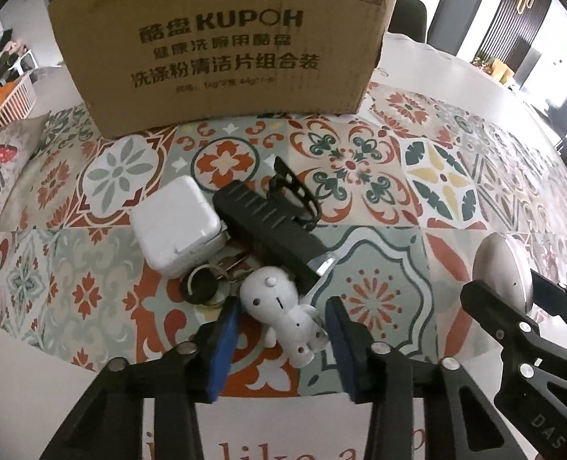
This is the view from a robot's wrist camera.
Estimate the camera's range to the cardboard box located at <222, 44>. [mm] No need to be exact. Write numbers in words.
one hundred twenty-one millimetres
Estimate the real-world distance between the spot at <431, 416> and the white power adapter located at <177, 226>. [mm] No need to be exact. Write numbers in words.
one hundred thirty-three millimetres
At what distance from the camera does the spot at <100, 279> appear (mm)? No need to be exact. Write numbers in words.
one hundred twenty-five millimetres
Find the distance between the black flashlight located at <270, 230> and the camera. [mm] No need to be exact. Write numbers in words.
one hundred sixteen millimetres
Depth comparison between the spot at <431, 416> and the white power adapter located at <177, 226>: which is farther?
the white power adapter located at <177, 226>
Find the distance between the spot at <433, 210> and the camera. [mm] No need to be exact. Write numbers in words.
one hundred sixty-three millimetres
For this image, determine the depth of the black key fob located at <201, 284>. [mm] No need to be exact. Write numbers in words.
one hundred twenty-three millimetres
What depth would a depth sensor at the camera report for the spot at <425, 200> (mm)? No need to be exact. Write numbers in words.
one hundred sixty-six millimetres
